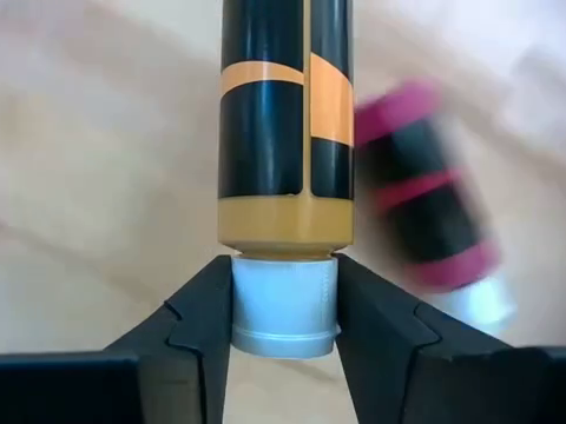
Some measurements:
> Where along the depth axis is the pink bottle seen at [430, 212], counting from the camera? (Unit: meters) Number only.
0.141
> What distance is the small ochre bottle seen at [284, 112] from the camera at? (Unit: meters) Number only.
0.086
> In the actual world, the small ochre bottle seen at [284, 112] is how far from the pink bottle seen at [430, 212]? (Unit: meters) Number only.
0.079
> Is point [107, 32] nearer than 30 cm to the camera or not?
Yep.
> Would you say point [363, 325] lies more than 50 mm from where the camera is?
Yep.
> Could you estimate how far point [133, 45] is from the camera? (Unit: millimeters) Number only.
137
